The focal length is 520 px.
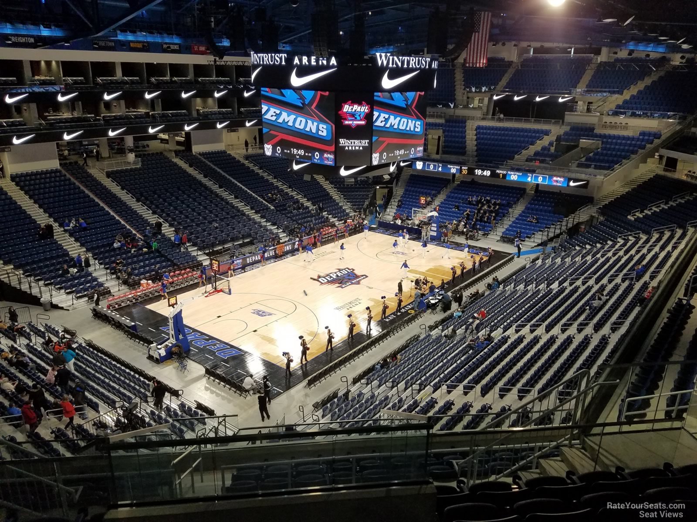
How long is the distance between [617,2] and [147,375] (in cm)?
1693

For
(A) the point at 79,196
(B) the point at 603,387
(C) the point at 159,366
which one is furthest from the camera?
(A) the point at 79,196

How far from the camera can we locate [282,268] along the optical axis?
27.9 m

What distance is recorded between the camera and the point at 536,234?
1266 inches

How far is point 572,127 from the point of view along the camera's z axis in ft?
121

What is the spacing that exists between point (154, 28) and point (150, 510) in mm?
35735

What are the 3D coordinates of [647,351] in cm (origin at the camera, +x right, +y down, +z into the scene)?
(603, 182, 1045)

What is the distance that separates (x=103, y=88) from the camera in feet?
98.1

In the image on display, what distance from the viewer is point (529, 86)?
135 feet

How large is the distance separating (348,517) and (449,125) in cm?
3980

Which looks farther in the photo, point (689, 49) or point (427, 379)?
point (689, 49)

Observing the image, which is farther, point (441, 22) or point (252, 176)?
point (252, 176)

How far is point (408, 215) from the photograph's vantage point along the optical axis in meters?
37.0

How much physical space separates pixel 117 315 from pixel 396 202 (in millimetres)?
23505

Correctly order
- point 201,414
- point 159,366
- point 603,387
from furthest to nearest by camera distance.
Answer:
point 159,366, point 201,414, point 603,387

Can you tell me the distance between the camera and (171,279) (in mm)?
24734

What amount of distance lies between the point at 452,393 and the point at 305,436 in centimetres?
982

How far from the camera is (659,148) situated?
105 feet

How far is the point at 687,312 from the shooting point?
477 inches

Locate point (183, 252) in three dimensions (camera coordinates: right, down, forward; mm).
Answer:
(-8619, -466, 27062)

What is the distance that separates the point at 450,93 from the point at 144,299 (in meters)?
31.9

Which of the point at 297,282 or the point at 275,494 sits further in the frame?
the point at 297,282

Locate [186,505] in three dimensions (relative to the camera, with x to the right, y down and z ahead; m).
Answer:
(-1.51, 2.29, 4.85)
